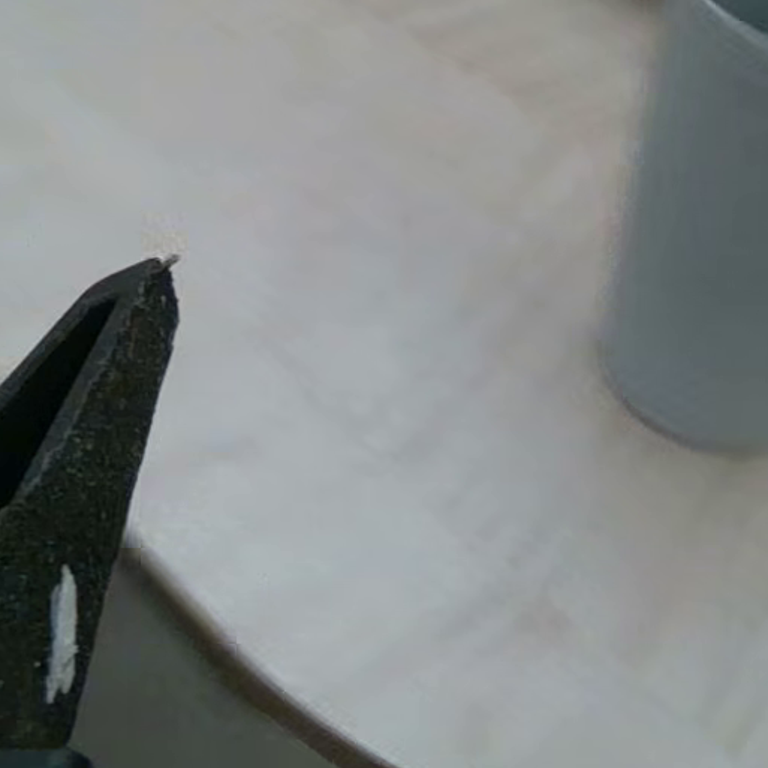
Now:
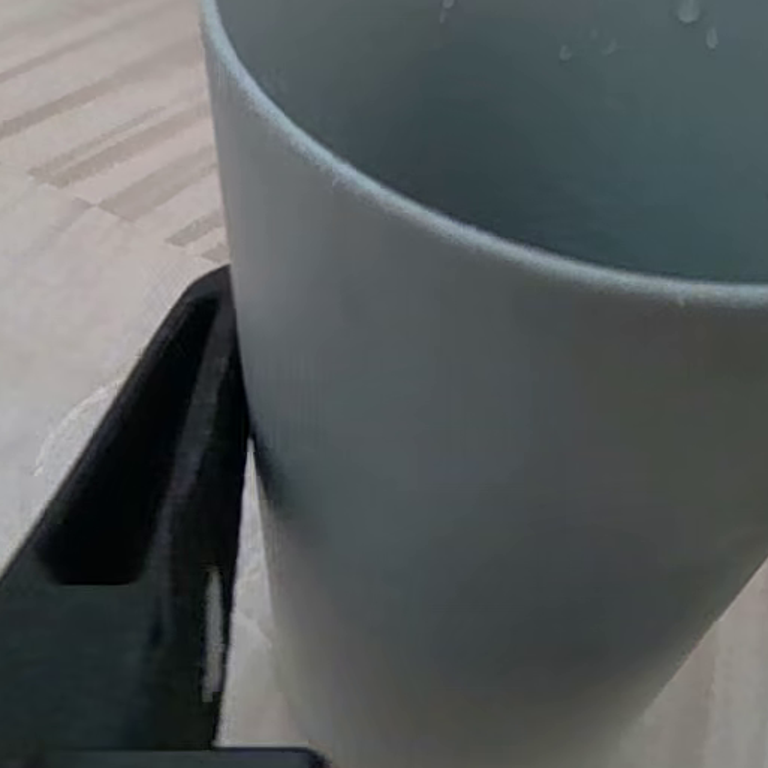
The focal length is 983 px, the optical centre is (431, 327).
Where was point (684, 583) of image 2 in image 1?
[746, 212]
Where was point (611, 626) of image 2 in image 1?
[709, 235]
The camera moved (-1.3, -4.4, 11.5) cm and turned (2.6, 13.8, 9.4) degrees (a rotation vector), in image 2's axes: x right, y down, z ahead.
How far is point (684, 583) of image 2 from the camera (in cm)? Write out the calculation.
In image 1: (746, 212)
Lens distortion: small
Corrected for the turn = (746, 212) rotated by (-2.6, -13.8, -9.4) degrees = (481, 232)
Shift in y = 232 − 583 = -351 px
Pixels from centre = 232 − 327 = -95 px
Depth = (focal length × move down − pixels from centre × move ahead) / shift = (983 × (-4.4) − (-95) × 11.5) / (-351) = (-4325.2 − (-1092.5)) / (-351) = -3232.7 / (-351) = 9.2 cm
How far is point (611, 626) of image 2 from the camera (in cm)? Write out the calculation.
In image 1: (709, 235)
Lens distortion: small
Corrected for the turn = (709, 235) rotated by (-2.6, -13.8, -9.4) degrees = (451, 259)
Shift in y = 259 − 626 = -367 px
Pixels from centre = 259 − 327 = -68 px
Depth = (focal length × move down − pixels from centre × move ahead) / shift = (983 × (-4.4) − (-68) × 11.5) / (-367) = (-4325.2 − (-782)) / (-367) = -3543.2 / (-367) = 9.7 cm
